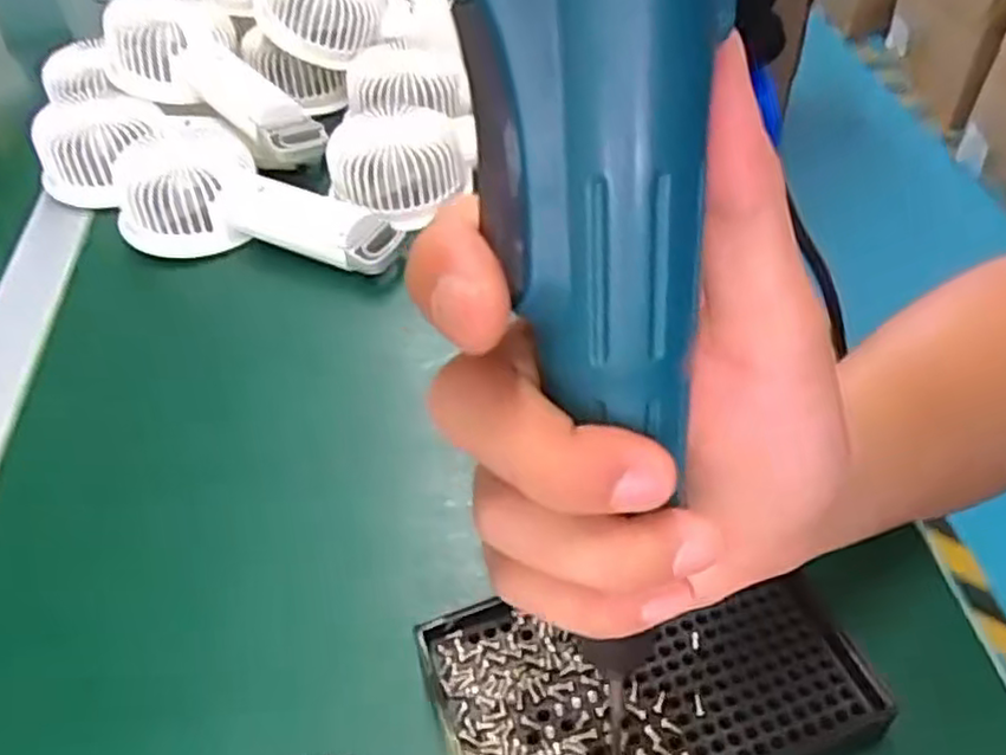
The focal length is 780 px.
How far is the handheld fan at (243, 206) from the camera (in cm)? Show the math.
Edges: (116, 212), (401, 234)
Physical span ~ 16.7 cm
Apparent span = sqrt((401 - 116)**2 + (234 - 212)**2) = 286 px
Distance = focal length * physical span / apparent span = 780 * 16.7 / 286 = 45.5 cm
